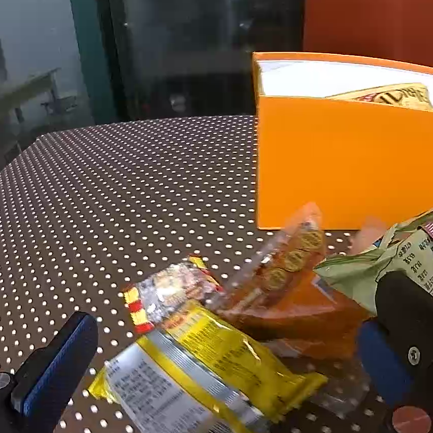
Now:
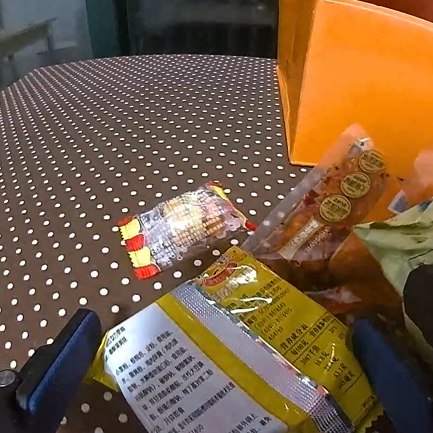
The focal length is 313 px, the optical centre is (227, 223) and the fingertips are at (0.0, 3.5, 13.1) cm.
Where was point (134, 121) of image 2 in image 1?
[132, 195]
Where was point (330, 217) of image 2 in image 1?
[271, 286]
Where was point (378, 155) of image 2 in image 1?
[317, 234]
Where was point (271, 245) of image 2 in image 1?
[224, 305]
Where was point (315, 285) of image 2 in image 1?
[251, 334]
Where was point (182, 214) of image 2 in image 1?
[167, 284]
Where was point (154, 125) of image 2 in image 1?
[148, 199]
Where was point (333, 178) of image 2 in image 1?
[280, 253]
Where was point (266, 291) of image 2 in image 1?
[206, 329]
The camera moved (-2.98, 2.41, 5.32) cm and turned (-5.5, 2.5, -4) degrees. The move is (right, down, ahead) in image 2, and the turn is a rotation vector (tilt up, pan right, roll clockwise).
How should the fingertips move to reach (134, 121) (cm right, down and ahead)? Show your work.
Same point in image 1: (132, 195)
Lens distortion: too large to triangulate
Estimated depth ≈ 26.8 cm
Right of the camera ≈ -8.6 cm
Down from the camera ≈ -9.4 cm
Offset = (right, down, depth) - fingertips = (-8.6, -9.4, 26.8) - (0.0, 3.5, 13.1) = (-8.6, -12.9, 13.7) cm
Would closing now pinch that exact spot? no
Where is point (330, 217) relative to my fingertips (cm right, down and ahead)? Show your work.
Same point in image 1: (271, 286)
Lens distortion: small
With the camera's turn undone = (271, 286) rotated by (5.5, -2.5, 4) degrees = (253, 257)
Shift in x = 253 - 330 = -77 px
Pixels from centre = 253 - 227 = 26 px
Depth = (focal length × move right - pixels from centre × move ahead) / shift = (313 × (-2.98) - 26 × 5.32) / (-77) = (-932.74 - 138.32) / (-77) = -1071.06 / (-77) = 13.9 cm
Right of the camera ≈ 4.8 cm
Down from the camera ≈ -0.3 cm
Offset = (right, down, depth) - fingertips = (4.8, -0.3, 13.9) - (0.0, 3.5, 13.1) = (4.8, -3.8, 0.8) cm
Would closing now pinch that exact spot? no
